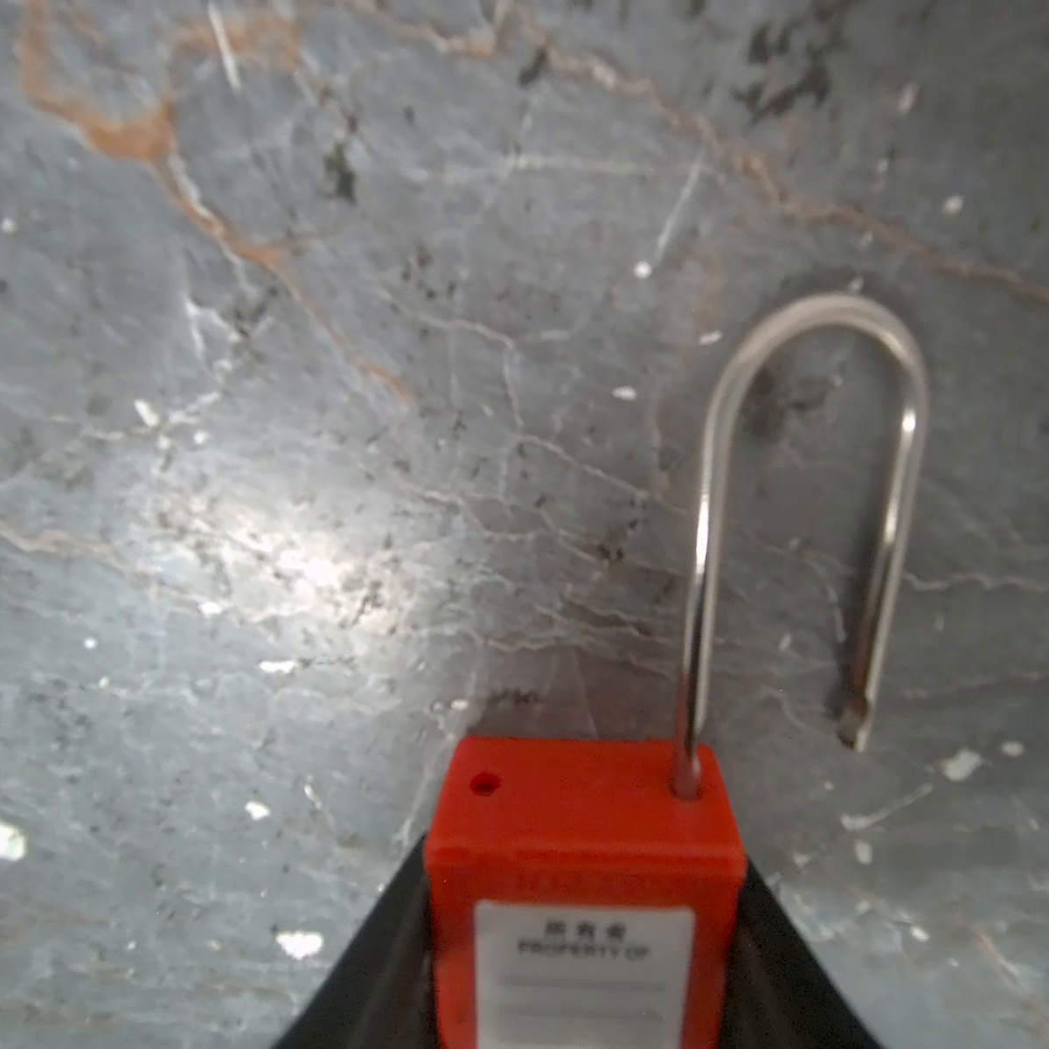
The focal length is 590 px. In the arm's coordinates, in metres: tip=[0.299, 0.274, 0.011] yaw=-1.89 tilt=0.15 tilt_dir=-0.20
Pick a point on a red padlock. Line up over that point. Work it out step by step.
Red padlock: at (584, 850)
Where the gripper would land: (573, 862)
Gap right in the picture ~ 0.001 m
Gap up in the picture ~ 0.019 m
Picture right, in the arm's axes = (cos(yaw), sin(yaw)) = (cos(-1.89), sin(-1.89)) = (-0.314, -0.949)
Picture up, in the arm's axes = (-sin(yaw), cos(yaw)) = (0.949, -0.314)
Move = gap right * picture right + gap up * picture up = 0.001 * (-0.314, -0.949) + 0.019 * (0.949, -0.314) = (0.018, -0.007) m
Goal = tip + move = (0.299, 0.274) + (0.018, -0.007) = (0.317, 0.267) m
Distance to move = sqrt(0.018**2 + (-0.007)**2) = 0.019 m
Lined up before the move (within 0.02 m)? 0.019 < 0.02, so yes
